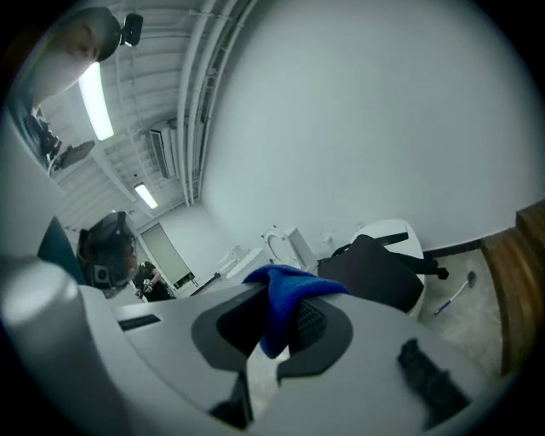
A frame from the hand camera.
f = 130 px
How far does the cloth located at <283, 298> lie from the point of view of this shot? 3 in
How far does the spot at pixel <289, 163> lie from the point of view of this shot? 44 in
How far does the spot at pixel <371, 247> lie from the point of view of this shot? 17 in
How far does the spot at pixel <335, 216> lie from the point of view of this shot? 42 in
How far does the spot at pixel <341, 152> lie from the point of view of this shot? 30 in
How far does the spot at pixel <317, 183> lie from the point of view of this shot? 41 in
